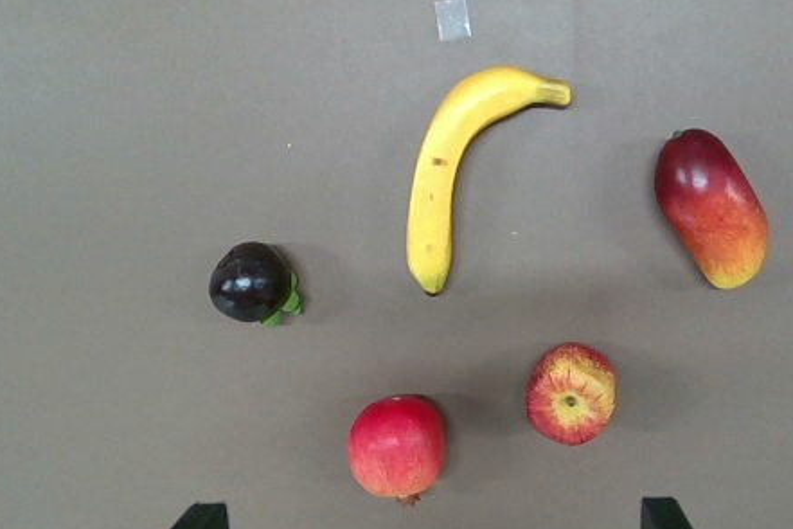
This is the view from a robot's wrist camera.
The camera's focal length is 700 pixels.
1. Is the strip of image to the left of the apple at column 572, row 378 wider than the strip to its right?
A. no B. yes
B
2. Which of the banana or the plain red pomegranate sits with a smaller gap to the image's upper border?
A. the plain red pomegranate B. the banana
B
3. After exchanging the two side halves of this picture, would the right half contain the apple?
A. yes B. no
B
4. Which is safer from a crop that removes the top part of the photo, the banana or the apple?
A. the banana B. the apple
B
